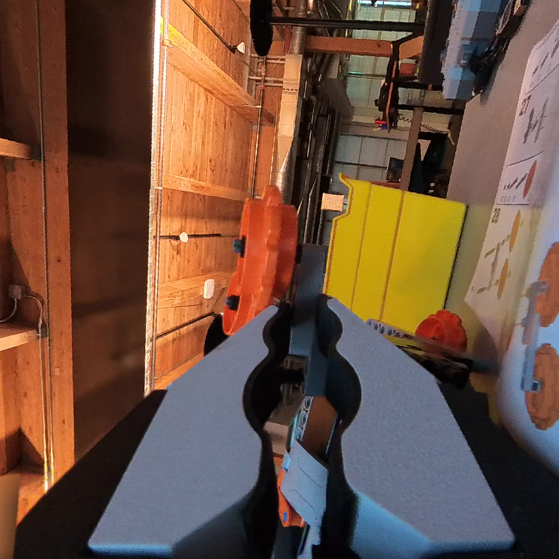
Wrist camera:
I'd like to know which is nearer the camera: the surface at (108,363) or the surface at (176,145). surface at (108,363)
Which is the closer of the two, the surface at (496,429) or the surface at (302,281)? surface at (496,429)
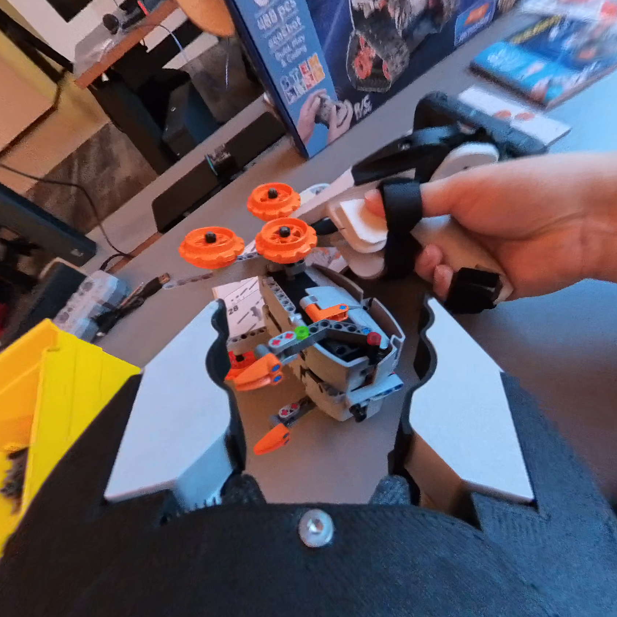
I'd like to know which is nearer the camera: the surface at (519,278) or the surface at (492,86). surface at (519,278)
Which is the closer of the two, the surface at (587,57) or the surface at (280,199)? surface at (280,199)
